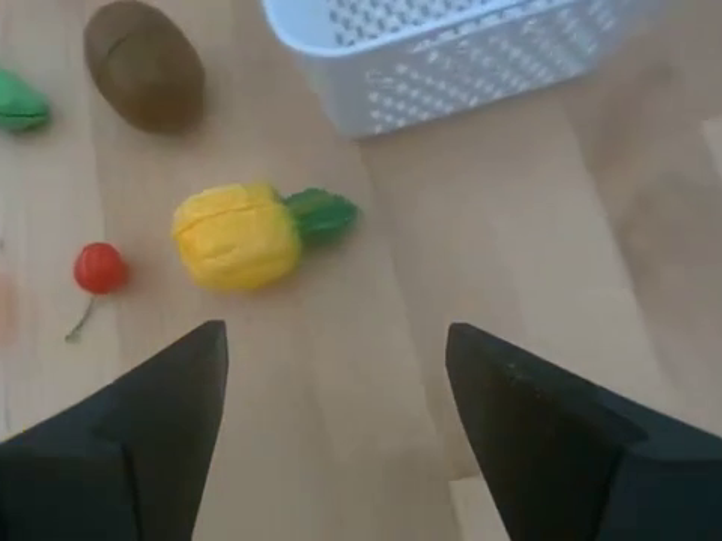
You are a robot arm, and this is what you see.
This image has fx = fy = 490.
Which lies at a shorter distance from the camera: the cherry or the yellow pepper? The yellow pepper.
If you measured the yellow pepper with a tape, what would you get along its longest side? 75mm.
Quick one: is the yellow pepper under 30mm wide? True or false? False.
